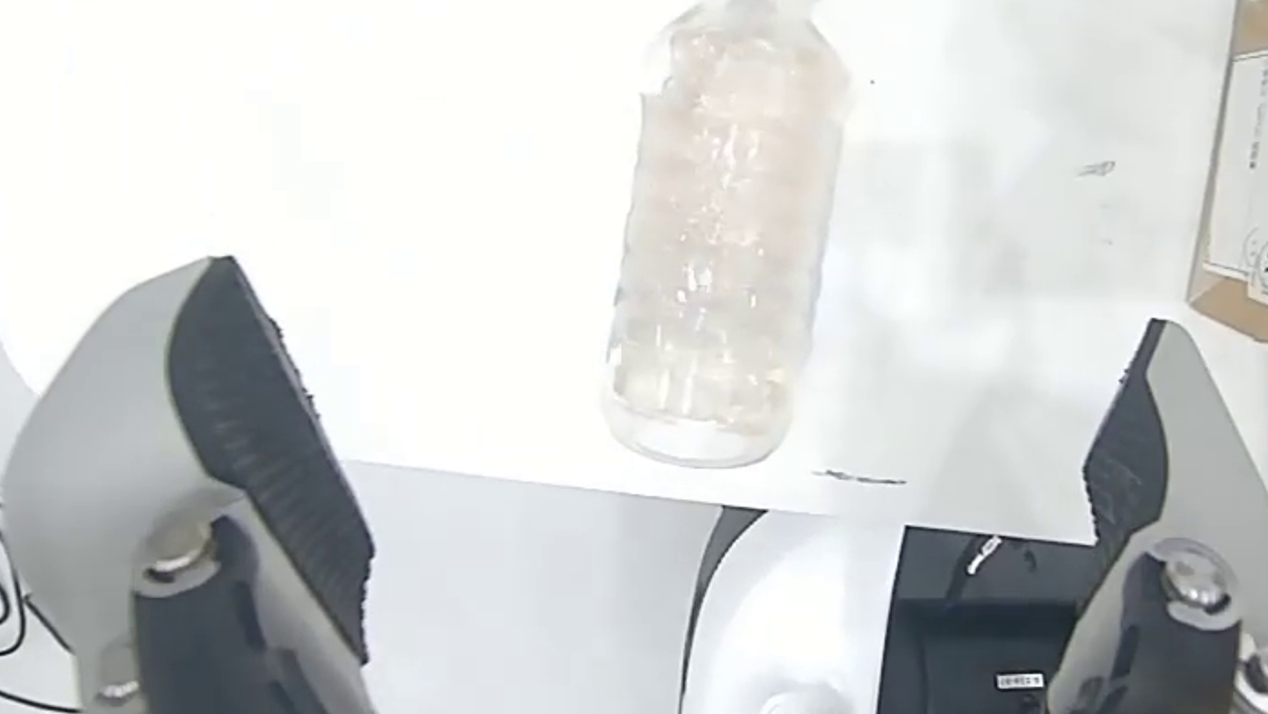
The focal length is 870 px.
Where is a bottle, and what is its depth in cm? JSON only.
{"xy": [742, 95], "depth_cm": 26.6}
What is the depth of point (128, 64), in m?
0.32
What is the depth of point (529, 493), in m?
1.03
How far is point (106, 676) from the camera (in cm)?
7.9
